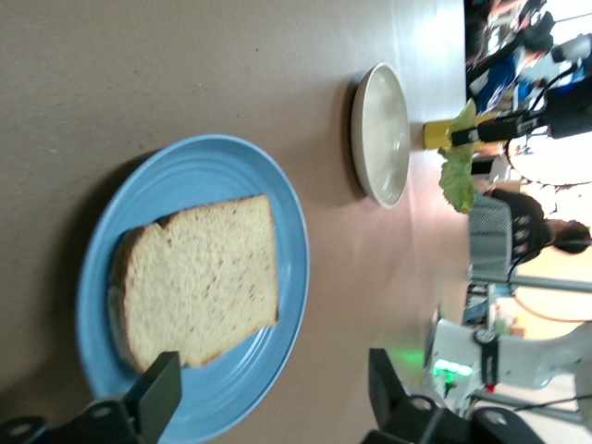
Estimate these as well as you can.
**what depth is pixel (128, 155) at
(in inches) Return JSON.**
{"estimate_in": 8.2}

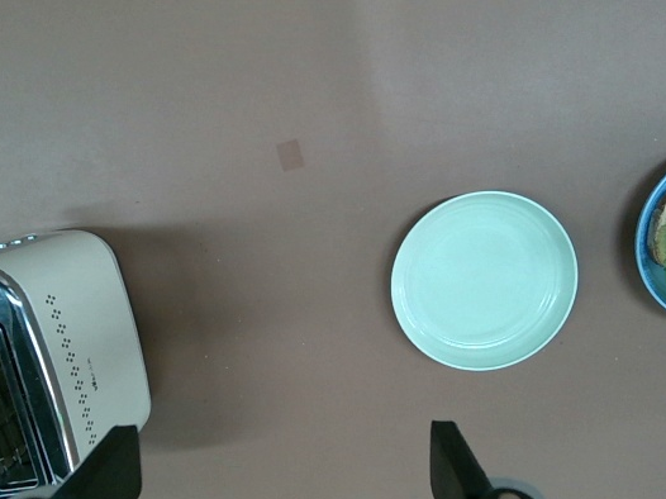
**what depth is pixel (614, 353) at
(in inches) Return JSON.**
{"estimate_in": 22.4}

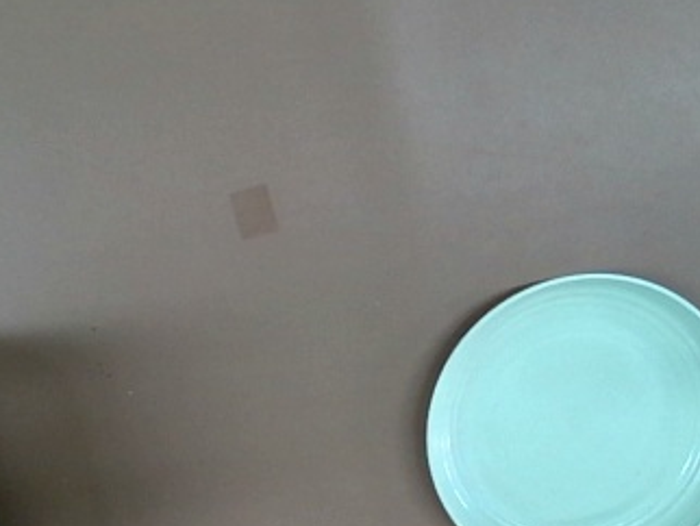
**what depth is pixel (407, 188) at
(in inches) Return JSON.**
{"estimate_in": 20.9}

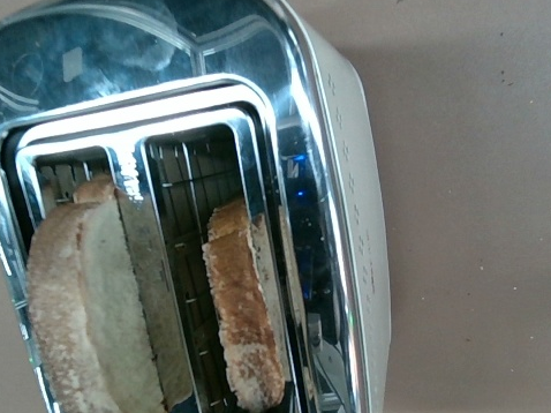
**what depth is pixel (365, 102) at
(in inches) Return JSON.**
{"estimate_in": 12.5}

